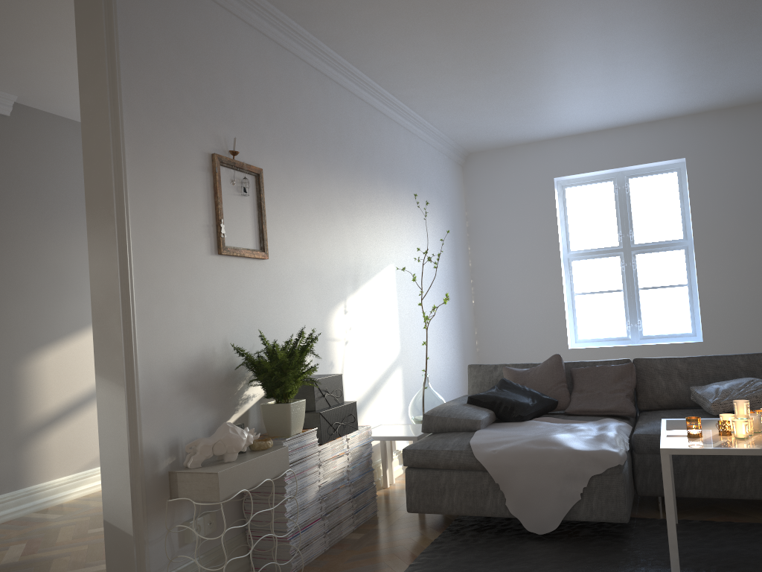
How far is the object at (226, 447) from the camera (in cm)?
262.6
